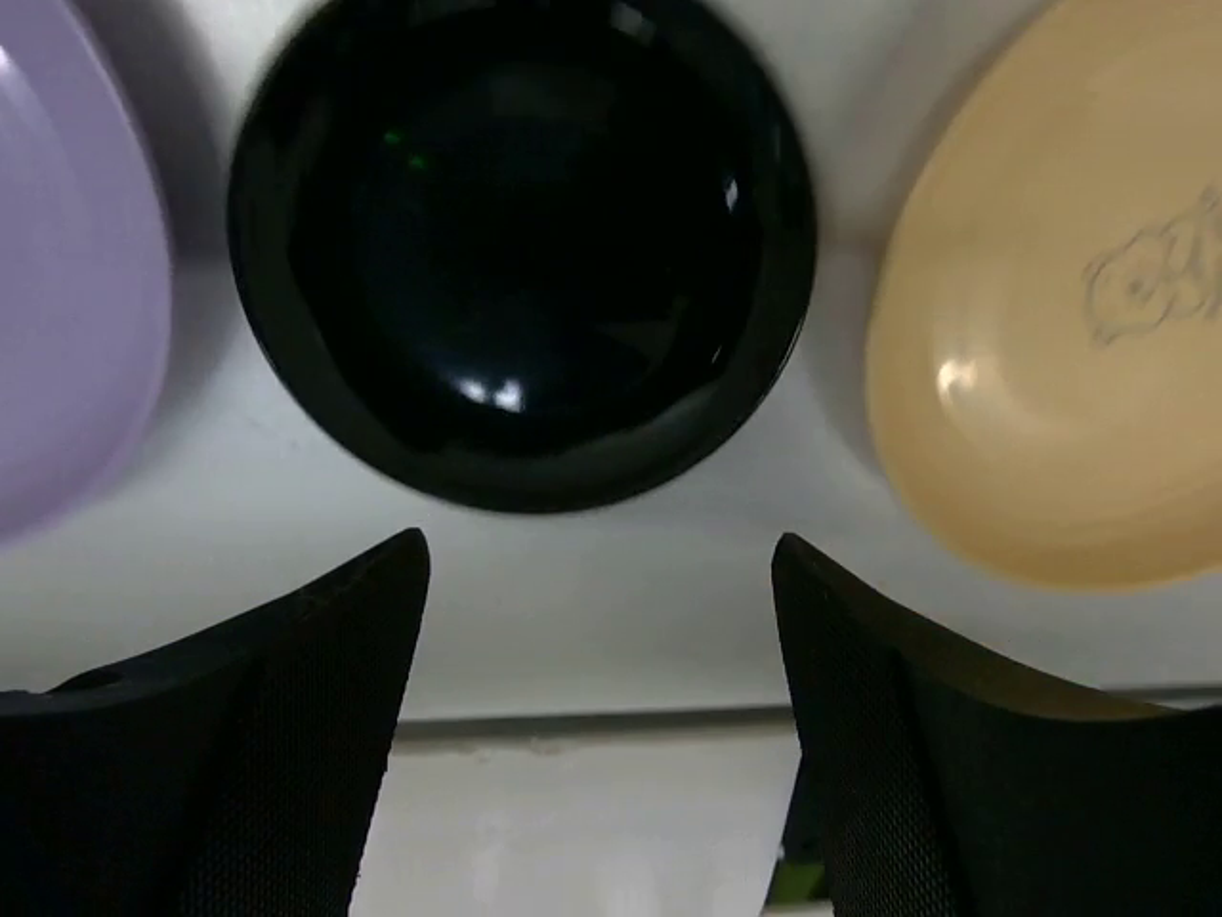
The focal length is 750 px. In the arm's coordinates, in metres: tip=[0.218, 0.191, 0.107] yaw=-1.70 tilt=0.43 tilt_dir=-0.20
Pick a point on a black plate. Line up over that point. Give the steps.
Black plate: at (522, 249)
Going straight down, the gripper lands at: (601, 399)
Offset right in the picture ≈ -0.020 m
Offset up in the picture ≈ 0.045 m
Picture right, in the arm's axes = (cos(yaw), sin(yaw)) = (cos(-1.70), sin(-1.70)) = (-0.129, -0.992)
Picture up, in the arm's axes = (-sin(yaw), cos(yaw)) = (0.992, -0.129)
Move = offset right · picture right + offset up · picture up = -0.020 · (-0.129, -0.992) + 0.045 · (0.992, -0.129) = (0.047, 0.014) m
Target = tip + move = (0.218, 0.191) + (0.047, 0.014) = (0.265, 0.205) m
Length of the move = √(0.047² + 0.014²) = 0.049 m
Lined up before the move (within 0.02 m)? 0.049 ≥ 0.02, so no
